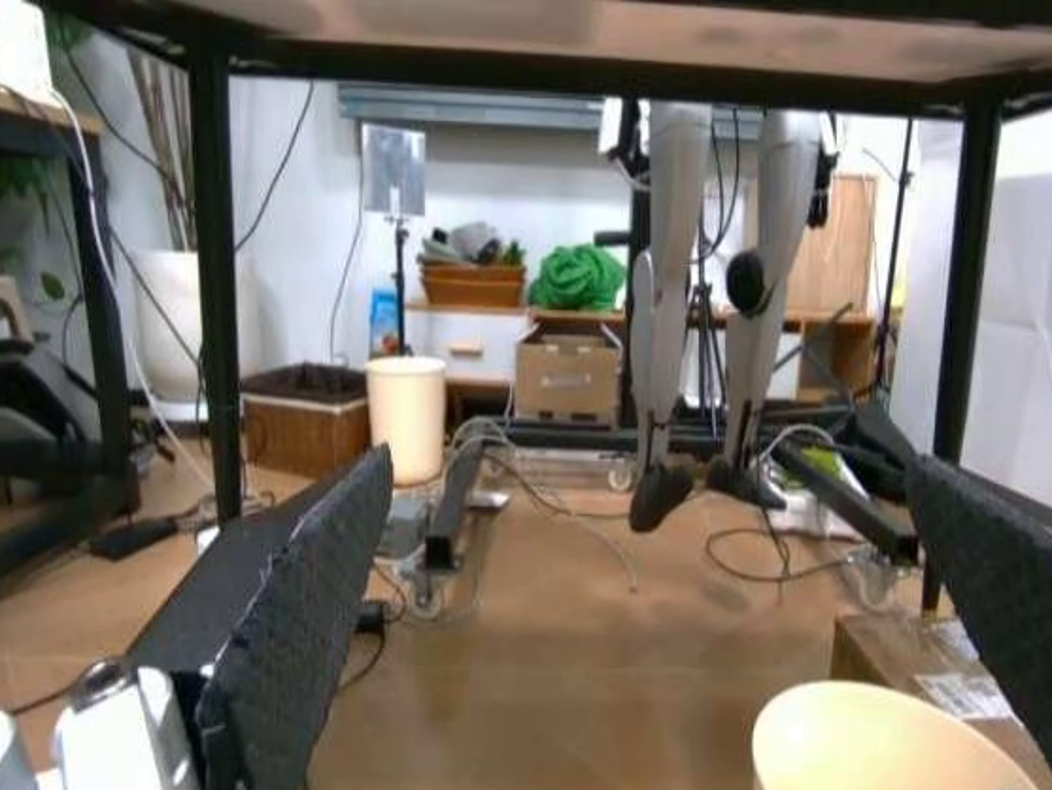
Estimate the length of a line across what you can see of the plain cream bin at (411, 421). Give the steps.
Actual span: about 21.6 cm
Endpoints: (371, 421), (444, 421)
Span in pixels = 444 - 371 = 73 px
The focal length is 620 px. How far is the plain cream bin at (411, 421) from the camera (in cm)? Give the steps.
Distance from the camera = focal length * actual span / span in pixels = 620 * 21.6 / 73 = 183.5 cm
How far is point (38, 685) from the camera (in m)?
1.002
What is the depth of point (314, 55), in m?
0.852
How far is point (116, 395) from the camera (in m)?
1.560
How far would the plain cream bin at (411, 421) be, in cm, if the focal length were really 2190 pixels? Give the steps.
Distance from the camera = focal length * actual span / span in pixels = 2190 * 21.6 / 73 = 648.0 cm
